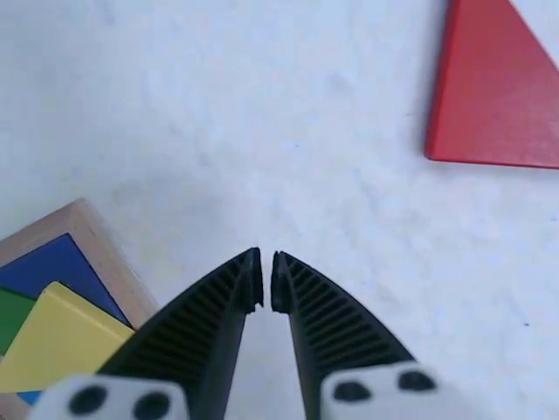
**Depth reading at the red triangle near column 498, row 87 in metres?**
0.128 m

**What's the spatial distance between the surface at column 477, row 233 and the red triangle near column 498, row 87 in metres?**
0.052 m

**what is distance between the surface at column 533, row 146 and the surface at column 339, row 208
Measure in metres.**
0.067 m

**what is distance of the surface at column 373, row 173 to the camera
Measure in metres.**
0.146 m

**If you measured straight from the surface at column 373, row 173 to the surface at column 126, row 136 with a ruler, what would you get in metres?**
0.096 m

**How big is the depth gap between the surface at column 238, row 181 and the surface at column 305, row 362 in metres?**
0.067 m

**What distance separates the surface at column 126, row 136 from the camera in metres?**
0.155 m

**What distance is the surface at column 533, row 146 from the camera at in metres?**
0.130 m

